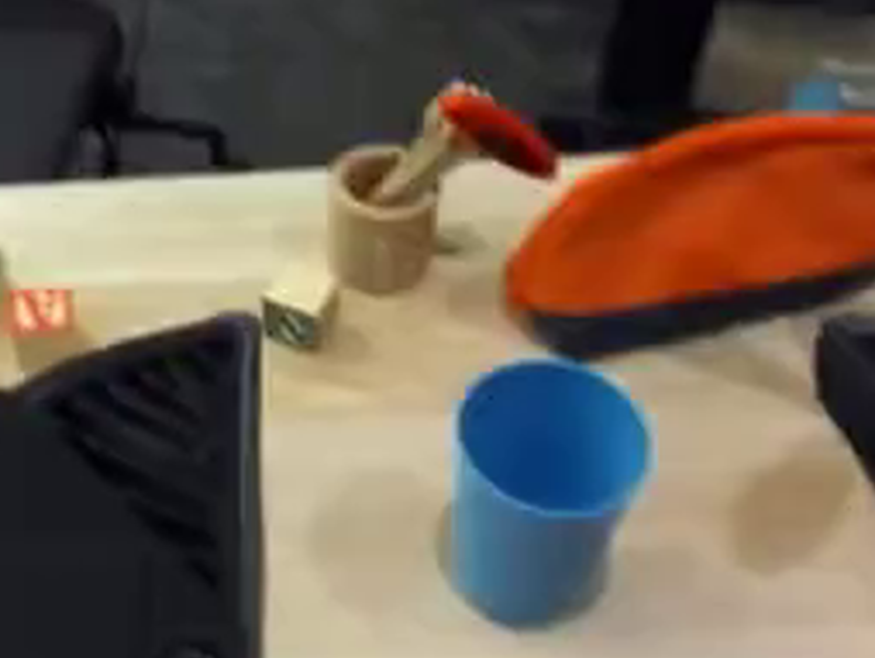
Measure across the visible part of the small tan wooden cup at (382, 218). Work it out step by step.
True size ≈ 7.9 cm
Edges: (382, 146), (382, 291)
Size in pixels = 291 − 146 = 145 px
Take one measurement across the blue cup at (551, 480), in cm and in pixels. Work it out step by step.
True size ≈ 10.8 cm
Edges: (542, 620), (559, 362)
Size in pixels = √((559 − 542)² + (620 − 362)²) = 259 px
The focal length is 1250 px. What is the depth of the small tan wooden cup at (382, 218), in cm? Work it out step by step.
Depth = focal length × true size / size in pixels = 1250 × 7.9 / 145 = 68.1 cm
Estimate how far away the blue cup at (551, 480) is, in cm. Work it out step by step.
Depth = focal length × true size / size in pixels = 1250 × 10.8 / 259 = 52.1 cm
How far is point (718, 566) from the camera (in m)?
0.561
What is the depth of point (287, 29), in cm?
237.4
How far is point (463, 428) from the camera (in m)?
0.502
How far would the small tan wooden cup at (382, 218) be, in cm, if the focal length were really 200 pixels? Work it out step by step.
Depth = focal length × true size / size in pixels = 200 × 7.9 / 145 = 10.9 cm
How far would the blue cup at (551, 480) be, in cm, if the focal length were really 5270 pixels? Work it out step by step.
Depth = focal length × true size / size in pixels = 5270 × 10.8 / 259 = 219.8 cm
